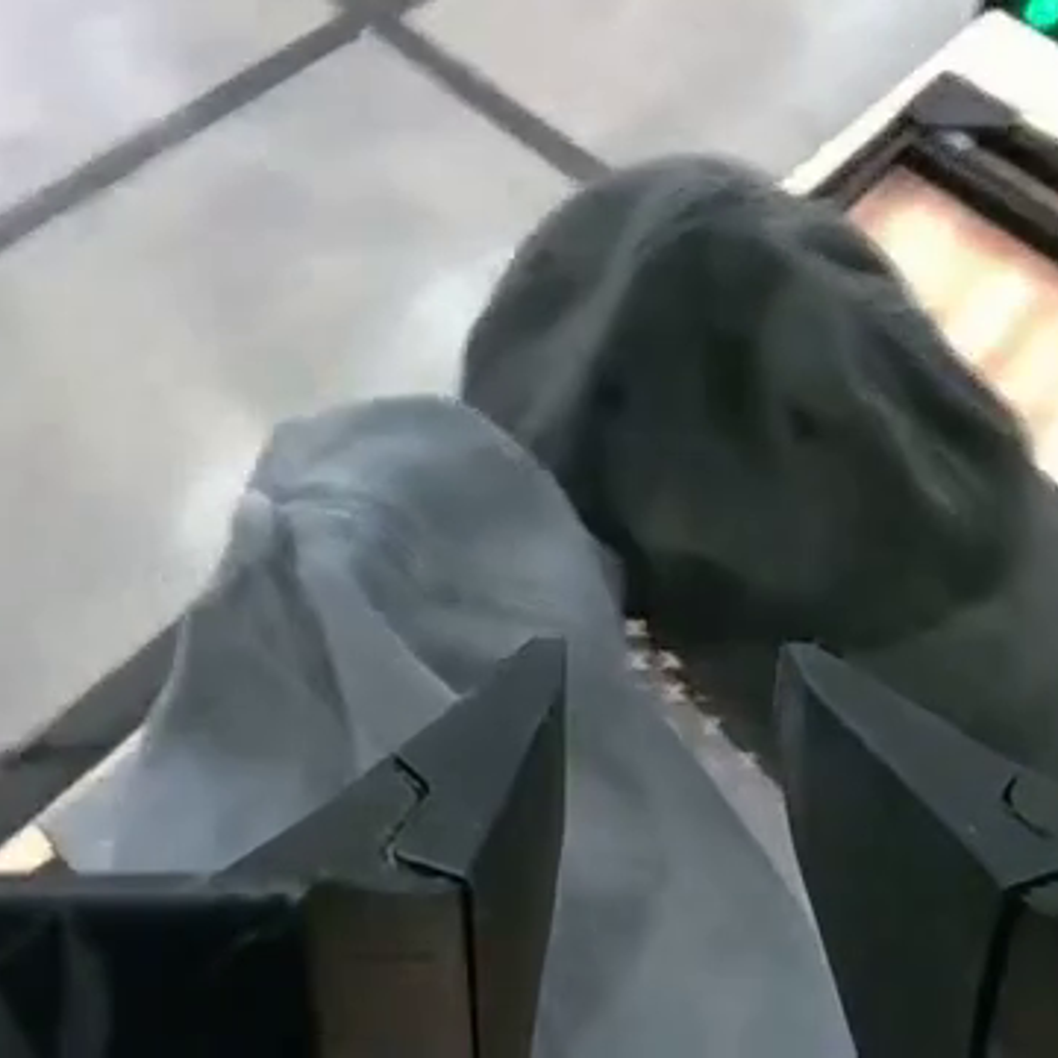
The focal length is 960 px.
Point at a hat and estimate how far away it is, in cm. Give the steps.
Pixel: (718, 368)
Endpoints: (669, 646), (985, 388)
Apparent size = √((985 - 669)² + (646 - 388)²) = 408 px
Real size ≈ 12.7 cm
Depth = focal length · real size / apparent size = 960 · 12.7 / 408 = 29.9 cm
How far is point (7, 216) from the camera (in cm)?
166.2
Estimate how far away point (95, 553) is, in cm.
137.8
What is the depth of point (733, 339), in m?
0.284
